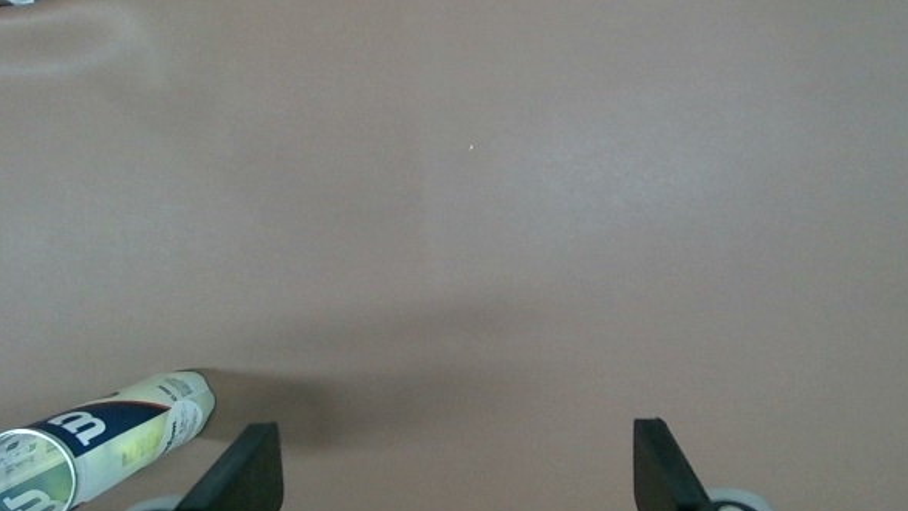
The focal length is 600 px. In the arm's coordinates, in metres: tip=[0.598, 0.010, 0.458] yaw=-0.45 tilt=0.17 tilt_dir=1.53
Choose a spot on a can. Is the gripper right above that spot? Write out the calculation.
Can: at (58, 462)
Spot straight below the gripper: (514, 289)
Gap right in the picture ≈ -0.323 m
Gap up in the picture ≈ -0.105 m
Picture right, in the arm's axes = (cos(yaw), sin(yaw)) = (cos(-0.45), sin(-0.45)) = (0.900, -0.435)
Picture up, in the arm's axes = (-sin(yaw), cos(yaw)) = (0.435, 0.900)
Move = gap right × picture right + gap up × picture up = -0.323 × (0.900, -0.435) + (-0.105) × (0.435, 0.900) = (-0.336, 0.046) m
Goal = tip + move = (0.598, 0.010) + (-0.336, 0.046) = (0.262, 0.056) m
Length of the move = √((-0.336)² + 0.046²) = 0.339 m
Lined up (within 0.02 m)? 0.339 ≥ 0.02, so no
